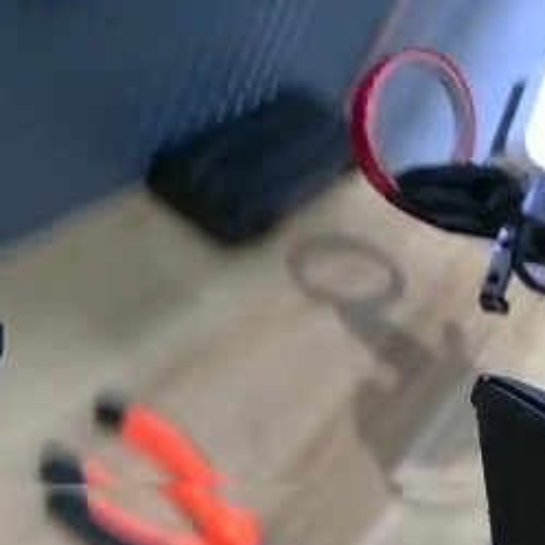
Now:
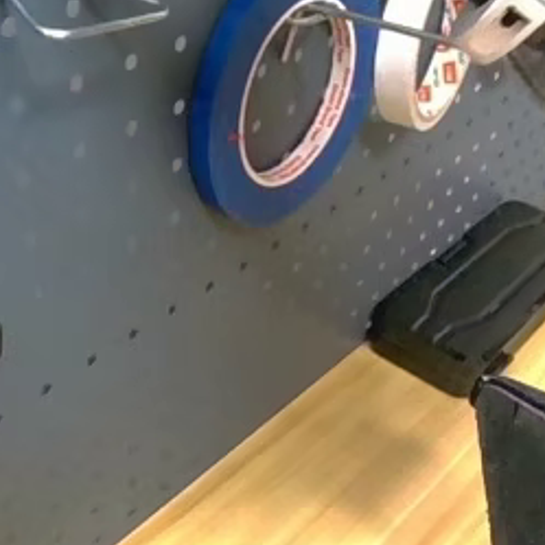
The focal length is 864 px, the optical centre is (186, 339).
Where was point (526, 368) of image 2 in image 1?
[291, 242]
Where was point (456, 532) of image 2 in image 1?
[208, 373]
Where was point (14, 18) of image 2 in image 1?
out of view
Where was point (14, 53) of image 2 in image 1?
out of view
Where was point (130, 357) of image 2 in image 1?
out of view
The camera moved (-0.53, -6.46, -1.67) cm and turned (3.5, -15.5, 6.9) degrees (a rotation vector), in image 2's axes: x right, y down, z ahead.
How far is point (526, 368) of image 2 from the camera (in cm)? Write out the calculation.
Match in image 1: (291, 242)
Lens distortion: small
With the camera's turn undone = (291, 242) rotated by (-3.5, 15.5, -6.9) degrees = (530, 263)
Disparity in y = 263 - 368 = -105 px
Pixels from centre = 263 - 339 = -76 px
Depth = (focal length * move down - pixels from centre * move ahead) / disparity = (864 * (-6.46) - (-76) * (-1.67)) / (-105) = (-5581.44 - 126.92) / (-105) = -5708.36 / (-105) = 54.4 cm
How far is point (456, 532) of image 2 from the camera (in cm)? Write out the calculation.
Match in image 1: (208, 373)
Lens distortion: small
With the camera's turn undone = (208, 373) rotated by (-3.5, 15.5, -6.9) degrees = (457, 411)
Disparity in y = 411 - 532 = -121 px
Pixels from centre = 411 - 339 = 72 px
Depth = (focal length * move down - pixels from centre * move ahead) / disparity = (864 * (-6.46) - 72 * (-1.67)) / (-121) = (-5581.44 - (-120.24)) / (-121) = -5461.2 / (-121) = 45.1 cm
